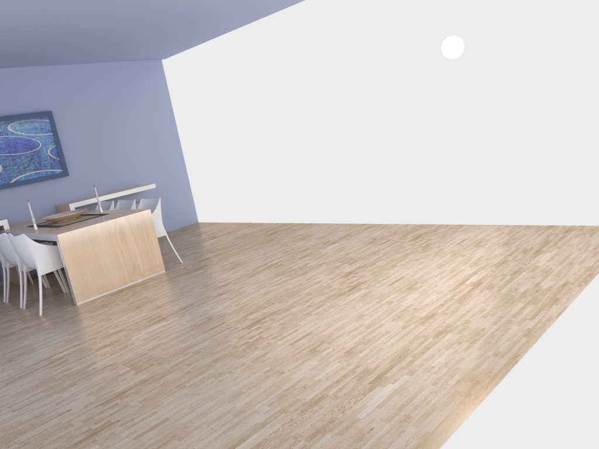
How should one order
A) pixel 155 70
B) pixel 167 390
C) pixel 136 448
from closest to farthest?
pixel 136 448
pixel 167 390
pixel 155 70

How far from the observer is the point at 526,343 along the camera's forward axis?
271 centimetres

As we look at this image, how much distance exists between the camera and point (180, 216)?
8.55m

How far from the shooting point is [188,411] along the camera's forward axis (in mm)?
2667

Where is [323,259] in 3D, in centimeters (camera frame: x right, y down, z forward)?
(24, 34, 503)

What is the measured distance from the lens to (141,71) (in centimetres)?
804

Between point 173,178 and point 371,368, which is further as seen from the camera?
point 173,178

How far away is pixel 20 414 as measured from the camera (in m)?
2.99

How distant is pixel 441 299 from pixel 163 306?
2.38 meters

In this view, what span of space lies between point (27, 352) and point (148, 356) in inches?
48.0

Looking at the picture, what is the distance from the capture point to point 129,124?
7.91 metres

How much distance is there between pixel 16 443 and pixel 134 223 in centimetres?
304

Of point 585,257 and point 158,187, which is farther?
point 158,187

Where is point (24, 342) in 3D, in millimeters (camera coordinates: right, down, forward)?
(-2252, 967, 4254)

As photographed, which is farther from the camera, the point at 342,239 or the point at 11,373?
the point at 342,239

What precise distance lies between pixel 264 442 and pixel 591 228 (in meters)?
3.54

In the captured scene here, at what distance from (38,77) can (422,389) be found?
670 centimetres

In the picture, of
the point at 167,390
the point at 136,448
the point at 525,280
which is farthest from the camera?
the point at 525,280

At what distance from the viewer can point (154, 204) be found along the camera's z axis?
6079mm

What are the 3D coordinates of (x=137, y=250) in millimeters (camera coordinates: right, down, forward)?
(-1722, 276, 5503)

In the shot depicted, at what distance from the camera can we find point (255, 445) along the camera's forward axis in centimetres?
228

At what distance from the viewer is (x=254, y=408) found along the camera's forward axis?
257cm

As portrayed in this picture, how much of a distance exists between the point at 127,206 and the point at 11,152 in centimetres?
170
